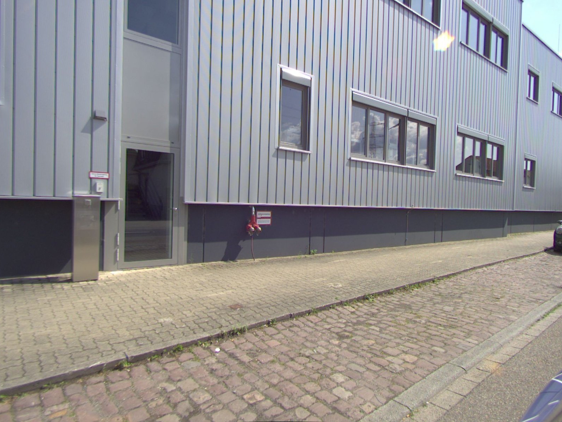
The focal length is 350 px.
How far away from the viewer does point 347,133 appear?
9.52 metres

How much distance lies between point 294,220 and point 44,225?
5.18 m

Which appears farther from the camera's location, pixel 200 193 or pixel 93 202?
pixel 200 193

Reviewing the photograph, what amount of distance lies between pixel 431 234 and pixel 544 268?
3.85 metres

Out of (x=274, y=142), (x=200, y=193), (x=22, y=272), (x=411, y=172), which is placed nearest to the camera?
(x=22, y=272)

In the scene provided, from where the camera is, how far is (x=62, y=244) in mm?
5718

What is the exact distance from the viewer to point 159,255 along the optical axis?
8.31 meters

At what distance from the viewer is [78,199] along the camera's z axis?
537 centimetres

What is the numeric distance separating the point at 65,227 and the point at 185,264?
7.27 feet

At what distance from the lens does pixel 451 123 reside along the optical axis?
12.8 m

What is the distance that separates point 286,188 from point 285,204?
0.39 metres

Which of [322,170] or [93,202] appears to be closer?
[93,202]

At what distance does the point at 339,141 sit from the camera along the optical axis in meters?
9.36

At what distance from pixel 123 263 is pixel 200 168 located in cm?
222

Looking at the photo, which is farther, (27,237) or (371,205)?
(371,205)

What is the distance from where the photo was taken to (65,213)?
18.8 feet

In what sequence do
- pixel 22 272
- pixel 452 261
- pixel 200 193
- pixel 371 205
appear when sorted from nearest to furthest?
pixel 22 272
pixel 200 193
pixel 452 261
pixel 371 205

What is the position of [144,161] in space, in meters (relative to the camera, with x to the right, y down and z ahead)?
(-4.11, -1.43, 10.48)

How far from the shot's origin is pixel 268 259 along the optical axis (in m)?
8.18

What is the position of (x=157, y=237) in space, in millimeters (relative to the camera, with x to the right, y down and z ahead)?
(-3019, 628, 8579)

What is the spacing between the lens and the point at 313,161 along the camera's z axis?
8.83 meters

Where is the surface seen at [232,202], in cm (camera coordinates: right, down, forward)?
(-103, -18, 748)

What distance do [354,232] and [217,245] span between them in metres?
4.39
